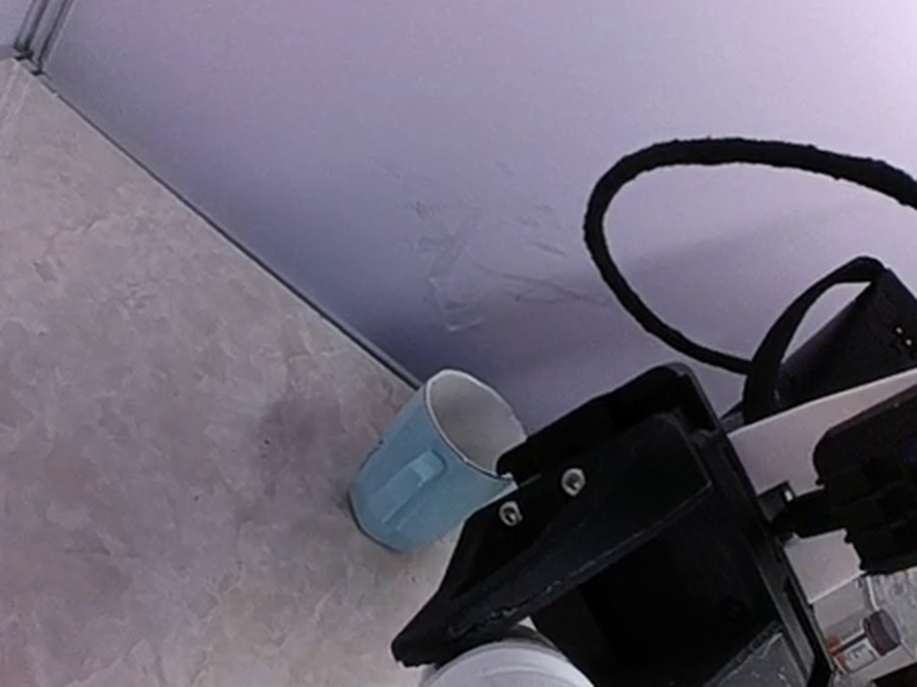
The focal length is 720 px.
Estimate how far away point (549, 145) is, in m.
0.596
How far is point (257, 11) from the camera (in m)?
0.566
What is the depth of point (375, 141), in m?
0.616
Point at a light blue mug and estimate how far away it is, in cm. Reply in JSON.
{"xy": [426, 478], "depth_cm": 41.9}
